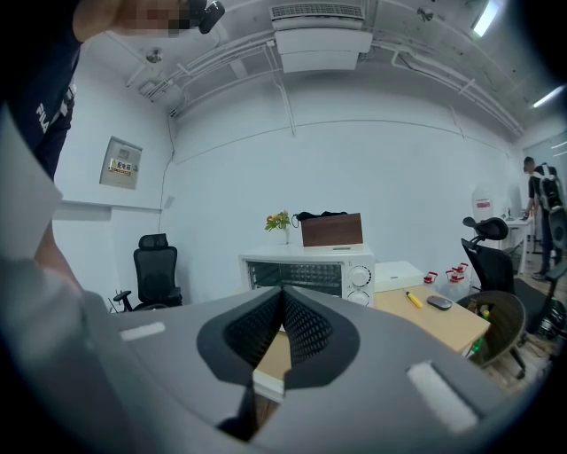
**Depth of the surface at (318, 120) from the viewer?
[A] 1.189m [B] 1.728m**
A

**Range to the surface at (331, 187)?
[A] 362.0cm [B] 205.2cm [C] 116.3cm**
C

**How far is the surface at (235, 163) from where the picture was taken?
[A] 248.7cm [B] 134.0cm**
B

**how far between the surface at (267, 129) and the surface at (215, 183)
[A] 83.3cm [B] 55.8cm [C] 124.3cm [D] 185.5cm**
A

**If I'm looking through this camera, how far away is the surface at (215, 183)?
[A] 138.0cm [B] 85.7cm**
A

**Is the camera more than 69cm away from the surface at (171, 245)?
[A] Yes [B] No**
A

